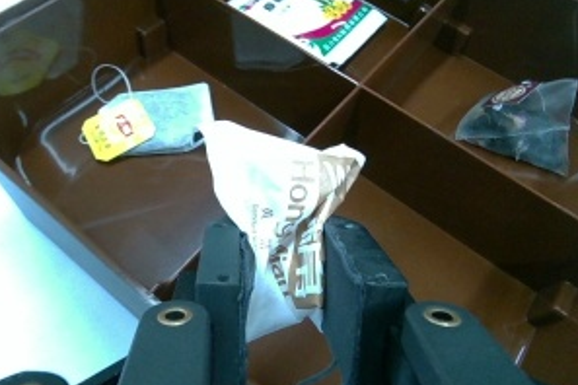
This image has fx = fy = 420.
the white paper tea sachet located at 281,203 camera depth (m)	0.096
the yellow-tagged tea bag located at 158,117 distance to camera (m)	0.211
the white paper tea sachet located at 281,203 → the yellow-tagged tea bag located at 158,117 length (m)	0.135
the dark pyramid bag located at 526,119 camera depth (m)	0.210
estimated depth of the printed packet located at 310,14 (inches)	10.1
